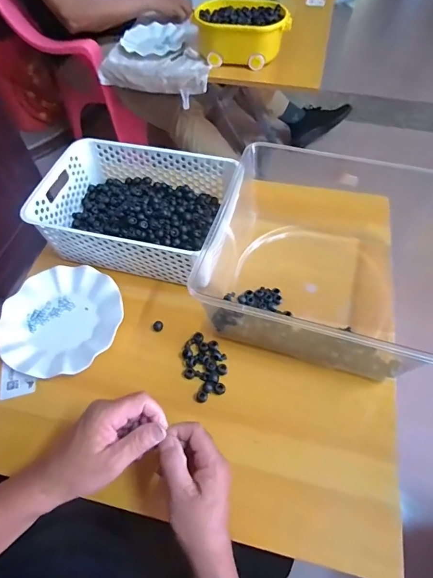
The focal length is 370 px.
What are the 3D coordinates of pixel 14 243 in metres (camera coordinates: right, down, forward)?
(-0.612, -0.138, 1.102)

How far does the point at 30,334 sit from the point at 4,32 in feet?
4.078

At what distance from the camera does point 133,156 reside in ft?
2.098

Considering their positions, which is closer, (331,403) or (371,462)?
(371,462)

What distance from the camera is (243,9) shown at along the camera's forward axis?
0.952 m

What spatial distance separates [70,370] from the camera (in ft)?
1.667

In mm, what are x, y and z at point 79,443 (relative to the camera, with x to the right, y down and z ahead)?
(-134, 150, 359)

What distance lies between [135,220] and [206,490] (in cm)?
40.8

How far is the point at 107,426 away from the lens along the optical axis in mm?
367

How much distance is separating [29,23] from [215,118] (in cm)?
64.4

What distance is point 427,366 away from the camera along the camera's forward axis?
1.098 m

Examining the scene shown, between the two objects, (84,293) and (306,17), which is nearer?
(84,293)

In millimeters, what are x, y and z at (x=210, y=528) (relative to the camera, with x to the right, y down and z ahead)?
(-6, 228, 355)

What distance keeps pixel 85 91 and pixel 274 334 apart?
120.5cm

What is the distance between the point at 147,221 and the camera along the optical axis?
59.8 centimetres

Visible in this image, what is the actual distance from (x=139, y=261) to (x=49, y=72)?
1344 millimetres

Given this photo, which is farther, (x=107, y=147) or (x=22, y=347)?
(x=107, y=147)

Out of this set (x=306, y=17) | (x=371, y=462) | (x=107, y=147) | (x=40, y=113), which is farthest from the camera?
(x=40, y=113)

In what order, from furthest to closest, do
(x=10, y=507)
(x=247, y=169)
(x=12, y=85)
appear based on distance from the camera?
(x=12, y=85), (x=247, y=169), (x=10, y=507)

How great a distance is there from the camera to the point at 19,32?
3.502ft

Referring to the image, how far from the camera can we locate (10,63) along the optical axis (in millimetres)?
1315

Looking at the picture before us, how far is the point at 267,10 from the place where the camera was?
933 mm

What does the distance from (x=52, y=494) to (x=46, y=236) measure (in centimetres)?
36.6
